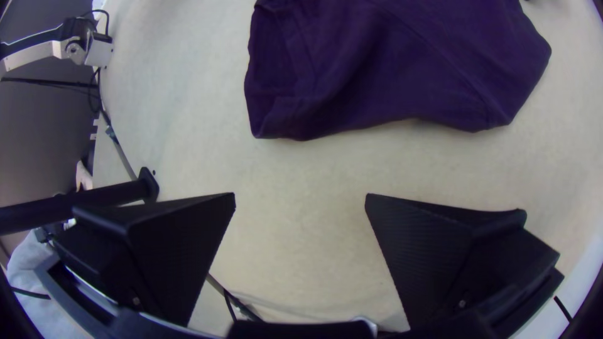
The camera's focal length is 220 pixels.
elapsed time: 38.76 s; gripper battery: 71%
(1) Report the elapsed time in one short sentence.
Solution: The elapsed time is 38.76 s.
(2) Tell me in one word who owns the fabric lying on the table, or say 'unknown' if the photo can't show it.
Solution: Unknown
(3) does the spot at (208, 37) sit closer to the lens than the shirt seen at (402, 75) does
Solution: nope
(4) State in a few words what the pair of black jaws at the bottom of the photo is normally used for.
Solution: Gripping and picking things up
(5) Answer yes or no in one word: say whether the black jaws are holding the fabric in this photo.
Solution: No
